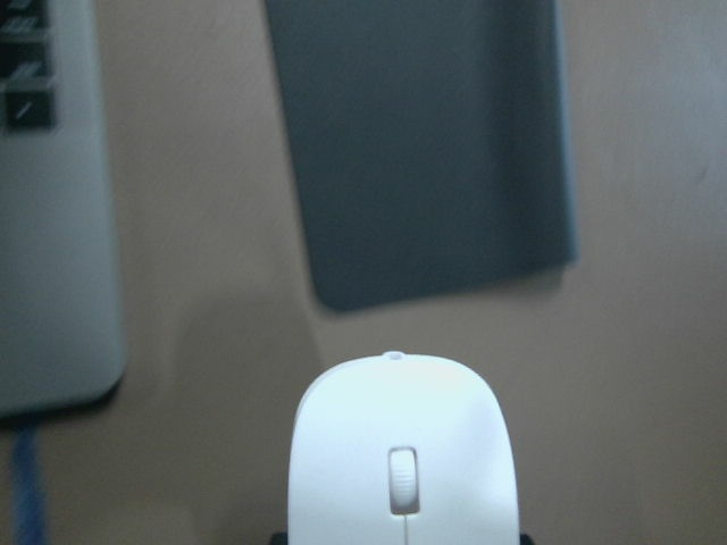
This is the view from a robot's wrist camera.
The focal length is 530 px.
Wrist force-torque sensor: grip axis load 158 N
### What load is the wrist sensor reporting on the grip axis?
158 N

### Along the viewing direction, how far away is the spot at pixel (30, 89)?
20.2 centimeters

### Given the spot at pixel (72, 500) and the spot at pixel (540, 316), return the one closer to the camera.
the spot at pixel (72, 500)

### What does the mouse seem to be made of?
It seems to be made of smooth plastic.

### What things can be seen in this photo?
A white computer mouse, a dark book-like item, part of a silver laptop and something blue are on a brown surface.

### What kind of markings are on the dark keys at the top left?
Small light-coloured symbols

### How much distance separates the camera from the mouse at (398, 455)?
12.6 centimeters

